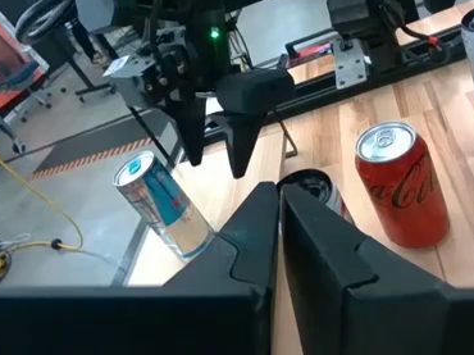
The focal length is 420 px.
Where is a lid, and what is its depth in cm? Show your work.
Location: (386, 141)
Edges: (358, 142), (413, 142)
Size in the image = 413 − 358 = 55 px
True size ≈ 5.0 cm
Distance from the camera = focal length × true size ÷ size in the image = 420 × 5.0 ÷ 55 = 38.2 cm
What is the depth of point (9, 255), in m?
2.726
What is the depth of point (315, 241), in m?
0.072
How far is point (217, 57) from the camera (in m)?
0.373
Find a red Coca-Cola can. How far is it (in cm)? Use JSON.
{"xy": [395, 164], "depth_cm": 35.5}
